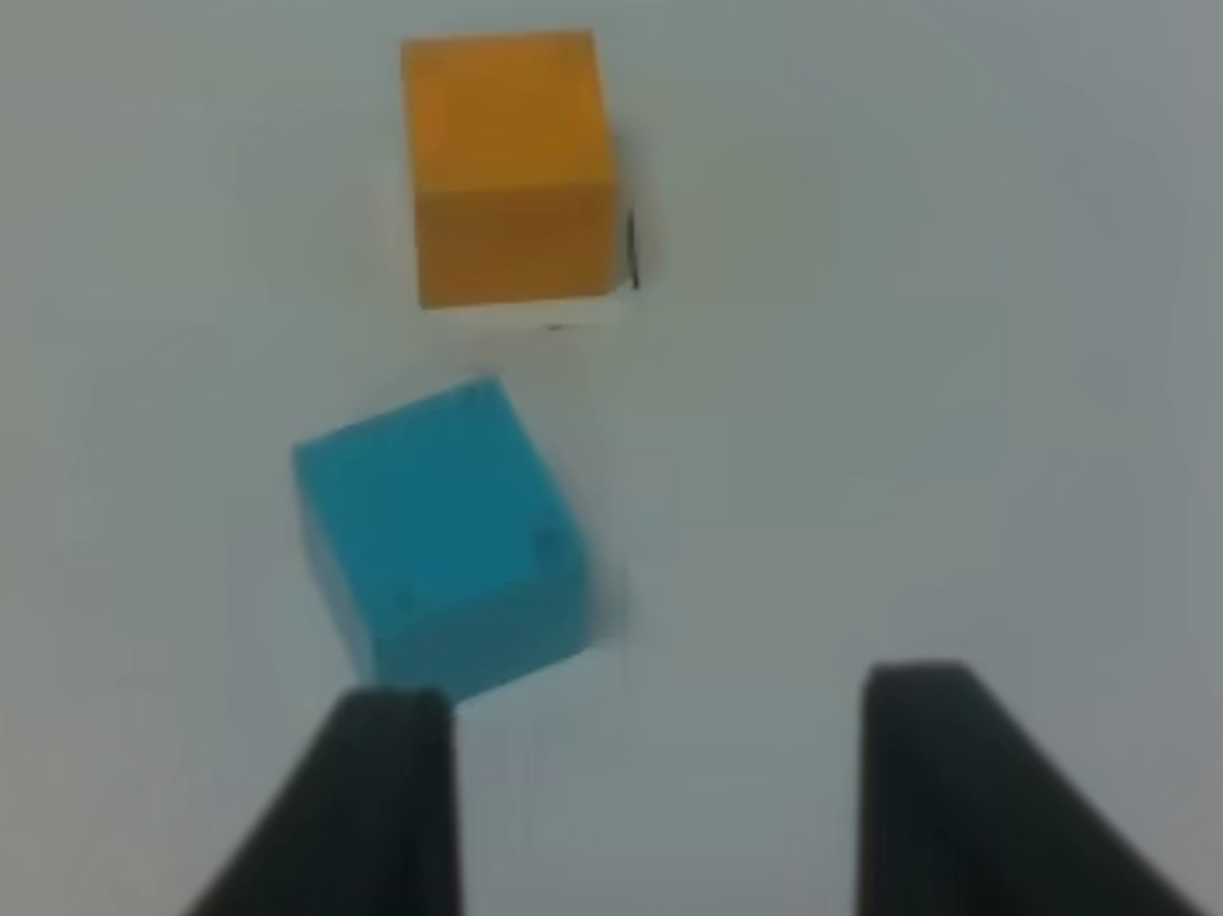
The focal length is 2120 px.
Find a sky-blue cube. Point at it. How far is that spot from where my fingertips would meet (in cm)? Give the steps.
Where the fingertips would meet: at (612, 778), depth: about 12.0 cm
Sky-blue cube: at (440, 527), depth: about 36.8 cm
Ahead = object depth - fingertip depth = 36.8 - 12.0 = 24.8 cm
Right of the fingertips: about -2.5 cm
Down from the fingertips: about 1.8 cm
Straight-line distance = sqrt(ahead^2 + right^2 + down^2) = sqrt(24.8^2 + (-2.5)^2 + 1.8^2) = 25.0 cm
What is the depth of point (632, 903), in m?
0.36
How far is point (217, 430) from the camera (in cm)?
42.2
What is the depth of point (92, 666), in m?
0.39
